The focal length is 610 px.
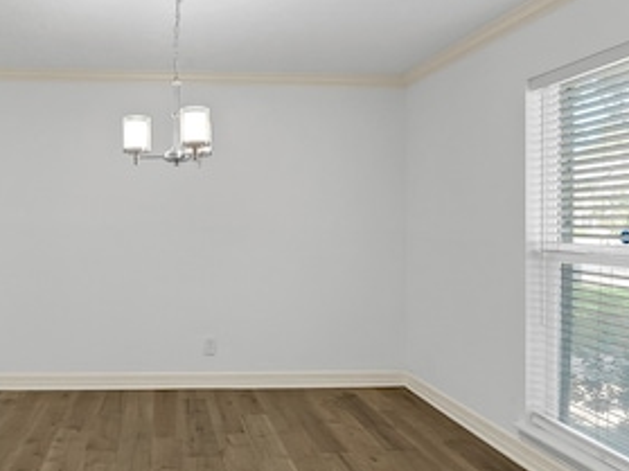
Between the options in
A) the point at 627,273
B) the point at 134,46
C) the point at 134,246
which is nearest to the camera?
the point at 627,273

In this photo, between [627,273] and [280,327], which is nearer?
[627,273]

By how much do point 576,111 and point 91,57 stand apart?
2981mm

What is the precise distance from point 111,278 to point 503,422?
283 centimetres

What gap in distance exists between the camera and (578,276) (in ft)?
10.9

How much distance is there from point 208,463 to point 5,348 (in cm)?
211

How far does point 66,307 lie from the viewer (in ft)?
14.5

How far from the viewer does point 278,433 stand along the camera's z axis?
3782mm

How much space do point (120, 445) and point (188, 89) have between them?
8.78 feet

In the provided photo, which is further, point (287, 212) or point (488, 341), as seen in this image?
point (287, 212)

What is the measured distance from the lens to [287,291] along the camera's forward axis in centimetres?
487

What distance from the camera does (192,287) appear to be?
15.3 feet

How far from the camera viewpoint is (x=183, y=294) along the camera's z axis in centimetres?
465

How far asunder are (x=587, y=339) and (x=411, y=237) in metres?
1.91

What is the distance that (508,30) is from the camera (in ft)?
12.2

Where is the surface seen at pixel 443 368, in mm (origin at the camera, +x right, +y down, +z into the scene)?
(838, 929, 4518)

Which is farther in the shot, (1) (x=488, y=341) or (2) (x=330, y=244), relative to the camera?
(2) (x=330, y=244)

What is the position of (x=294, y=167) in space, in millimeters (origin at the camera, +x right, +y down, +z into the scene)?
(-206, -538, 4861)

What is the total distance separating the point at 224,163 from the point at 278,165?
0.43m

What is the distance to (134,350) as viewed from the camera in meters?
4.54

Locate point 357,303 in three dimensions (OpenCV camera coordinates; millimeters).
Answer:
(285, 538, 5006)

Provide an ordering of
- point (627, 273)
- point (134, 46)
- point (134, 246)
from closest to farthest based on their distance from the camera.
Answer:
point (627, 273)
point (134, 46)
point (134, 246)

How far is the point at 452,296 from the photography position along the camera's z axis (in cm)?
441
